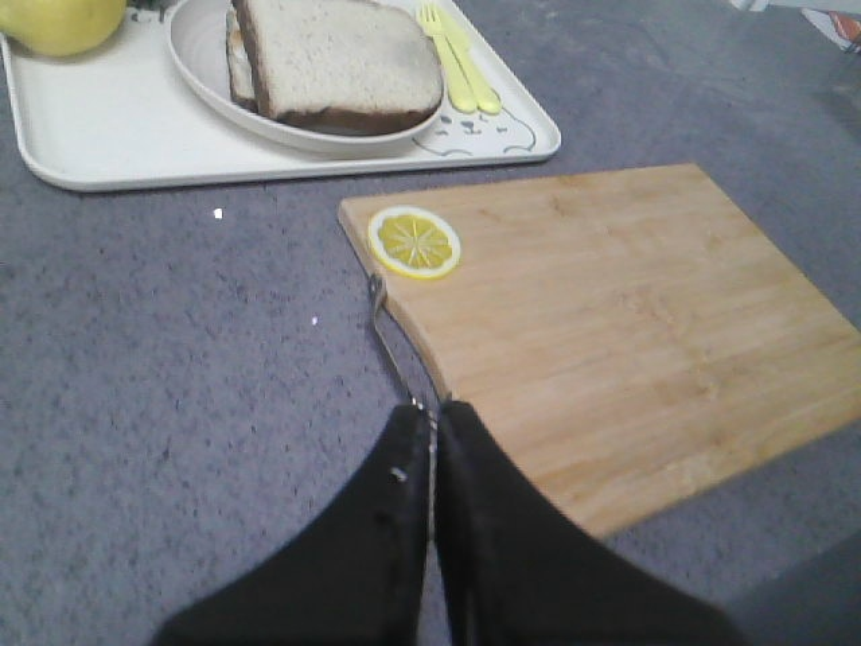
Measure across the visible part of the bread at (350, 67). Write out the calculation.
True size ~ 13.8 cm
Edge pixels: (250, 67), (439, 67)
Apparent size = 439 - 250 = 189 px
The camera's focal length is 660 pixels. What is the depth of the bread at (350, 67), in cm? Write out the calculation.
Distance from the camera = focal length * true size / apparent size = 660 * 13.8 / 189 = 48.2 cm
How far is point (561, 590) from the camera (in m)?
0.064
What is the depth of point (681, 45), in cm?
78.0
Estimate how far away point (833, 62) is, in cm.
89.9
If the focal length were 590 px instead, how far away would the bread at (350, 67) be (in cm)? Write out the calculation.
Distance from the camera = focal length * true size / apparent size = 590 * 13.8 / 189 = 43.1 cm
